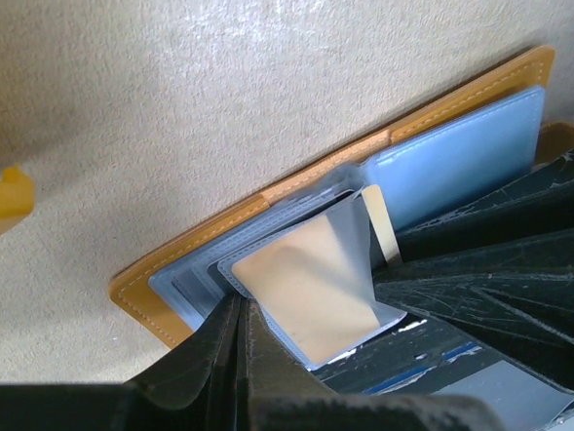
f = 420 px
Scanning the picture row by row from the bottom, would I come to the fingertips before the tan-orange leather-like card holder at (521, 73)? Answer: Yes.
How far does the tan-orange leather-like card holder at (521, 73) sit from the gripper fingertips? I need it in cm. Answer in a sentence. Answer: The tan-orange leather-like card holder lies roughly 12.1 centimetres from the fingertips.
